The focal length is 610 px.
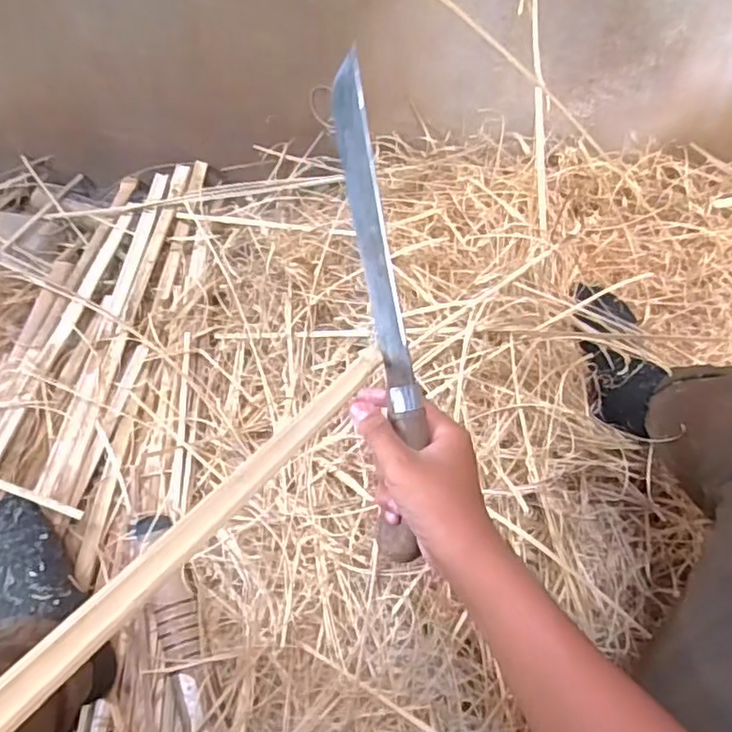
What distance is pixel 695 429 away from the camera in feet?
1.79

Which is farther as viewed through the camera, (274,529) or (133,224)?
(133,224)

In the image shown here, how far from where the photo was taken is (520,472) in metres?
0.66

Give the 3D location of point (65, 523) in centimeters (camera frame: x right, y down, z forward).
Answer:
(-36.5, 19.1, 74.3)

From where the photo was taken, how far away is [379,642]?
0.64 m

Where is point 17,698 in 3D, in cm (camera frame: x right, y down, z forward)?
(-11.6, 11.0, 20.3)

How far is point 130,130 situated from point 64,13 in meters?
0.20

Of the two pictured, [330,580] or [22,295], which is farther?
[22,295]

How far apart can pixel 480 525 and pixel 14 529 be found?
550 mm

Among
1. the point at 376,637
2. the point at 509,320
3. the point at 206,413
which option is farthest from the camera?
the point at 206,413

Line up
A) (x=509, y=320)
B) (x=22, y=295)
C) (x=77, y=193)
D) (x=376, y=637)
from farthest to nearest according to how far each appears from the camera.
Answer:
(x=77, y=193)
(x=22, y=295)
(x=509, y=320)
(x=376, y=637)

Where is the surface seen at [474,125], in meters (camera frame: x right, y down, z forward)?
(0.159, -0.353, 0.899)

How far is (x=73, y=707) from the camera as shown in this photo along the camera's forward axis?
557 millimetres

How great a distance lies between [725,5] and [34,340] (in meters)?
1.00

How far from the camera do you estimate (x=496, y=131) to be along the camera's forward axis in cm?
88.8

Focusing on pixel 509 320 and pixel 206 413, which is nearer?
pixel 509 320

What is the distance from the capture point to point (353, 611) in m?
0.66

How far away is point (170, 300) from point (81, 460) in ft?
0.87

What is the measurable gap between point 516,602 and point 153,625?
494 millimetres

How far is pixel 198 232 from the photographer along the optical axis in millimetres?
985

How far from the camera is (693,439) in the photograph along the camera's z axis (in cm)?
54.4

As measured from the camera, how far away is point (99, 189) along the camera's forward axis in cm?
112.1

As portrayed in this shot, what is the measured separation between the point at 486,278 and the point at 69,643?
0.59 metres
